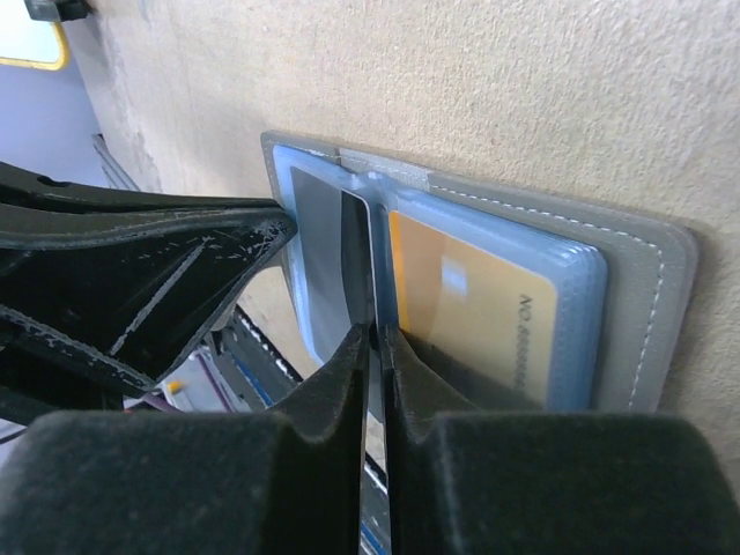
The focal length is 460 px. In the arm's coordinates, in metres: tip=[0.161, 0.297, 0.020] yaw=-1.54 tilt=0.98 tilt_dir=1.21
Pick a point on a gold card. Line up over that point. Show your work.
Gold card: pixel (487, 311)
Going straight down, the gripper lands at: (397, 320)
Gap right in the image ≈ 0.042 m
Gap up in the image ≈ 0.033 m
Image right, in the arm's axes = (cos(yaw), sin(yaw)) = (cos(-1.54), sin(-1.54)) = (0.031, -1.000)
Image up, in the arm's axes = (-sin(yaw), cos(yaw)) = (1.000, 0.031)
Move = gap right × image right + gap up × image up = 0.042 × (0.031, -1.000) + 0.033 × (1.000, 0.031) = (0.034, -0.041) m
Target = tip + move = (0.161, 0.297) + (0.034, -0.041) = (0.195, 0.256) m
Distance to move = √(0.034² + (-0.041)²) = 0.053 m
Lined up to begin with (within 0.02 m)? 0.053 ≥ 0.02, so no
